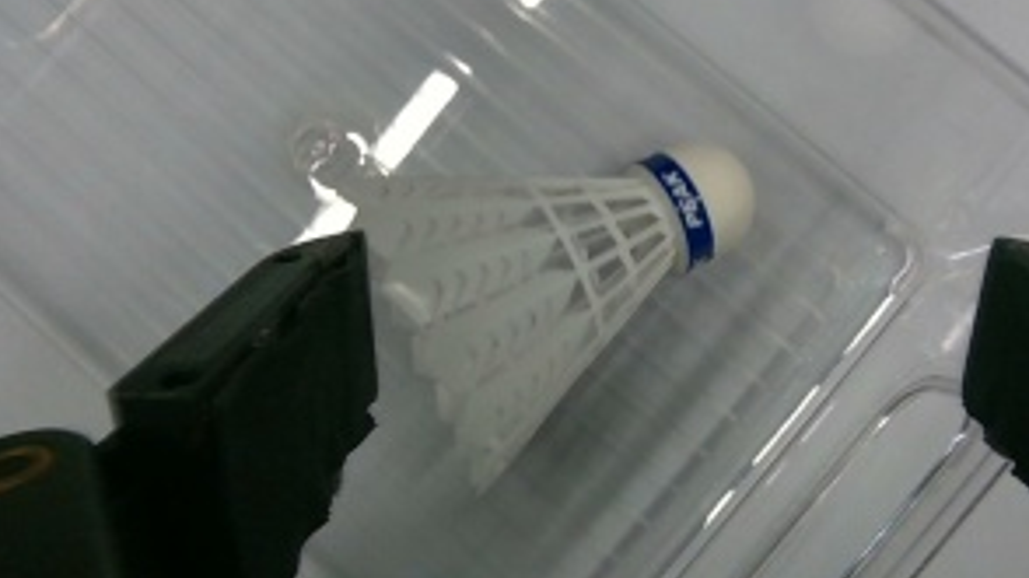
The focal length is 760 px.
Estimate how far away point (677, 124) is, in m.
0.182
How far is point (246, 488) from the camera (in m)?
0.070
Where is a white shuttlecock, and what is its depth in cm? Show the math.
Location: (523, 260)
Edge pixels: (414, 322), (735, 157)
Size in pixels = √((735 − 414)² + (322 − 157)²) = 361 px
Real size ≈ 7.4 cm
Distance from the camera = focal length × real size / size in pixels = 760 × 7.4 / 361 = 15.6 cm
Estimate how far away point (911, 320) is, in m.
0.179
